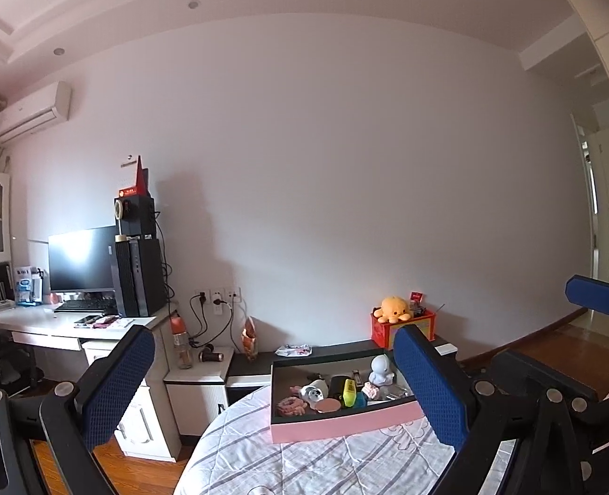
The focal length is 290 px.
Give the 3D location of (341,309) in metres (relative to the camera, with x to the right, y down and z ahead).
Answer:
(0.216, 0.354, 1.626)

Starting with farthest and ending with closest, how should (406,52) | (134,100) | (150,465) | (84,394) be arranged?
(406,52) > (134,100) > (150,465) > (84,394)

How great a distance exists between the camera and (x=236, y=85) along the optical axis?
153.5 centimetres

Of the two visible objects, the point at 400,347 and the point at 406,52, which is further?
the point at 406,52

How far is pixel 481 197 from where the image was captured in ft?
5.685

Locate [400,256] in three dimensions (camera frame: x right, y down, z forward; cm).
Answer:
(57.3, 5.5, 166.2)

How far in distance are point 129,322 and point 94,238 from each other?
596 mm

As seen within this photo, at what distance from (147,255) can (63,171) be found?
1052mm

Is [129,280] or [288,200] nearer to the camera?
[129,280]

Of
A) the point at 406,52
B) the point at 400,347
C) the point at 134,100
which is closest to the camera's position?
the point at 400,347

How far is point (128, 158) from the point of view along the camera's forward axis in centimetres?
123.9

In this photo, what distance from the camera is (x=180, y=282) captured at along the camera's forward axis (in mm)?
1518

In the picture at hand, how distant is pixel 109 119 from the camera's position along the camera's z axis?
1443 millimetres

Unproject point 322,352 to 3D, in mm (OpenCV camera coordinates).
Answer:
(109, 575, 1512)

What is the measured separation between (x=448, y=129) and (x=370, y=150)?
0.645 m

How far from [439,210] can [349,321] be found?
35.04 inches

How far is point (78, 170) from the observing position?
4.677 feet

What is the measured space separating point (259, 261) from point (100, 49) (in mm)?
2015

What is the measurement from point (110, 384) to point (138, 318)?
4.355ft

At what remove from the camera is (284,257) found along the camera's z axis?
1.584m

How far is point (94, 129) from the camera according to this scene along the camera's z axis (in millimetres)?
1431

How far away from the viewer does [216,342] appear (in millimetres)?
1529

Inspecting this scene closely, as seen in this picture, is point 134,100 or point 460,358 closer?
point 134,100
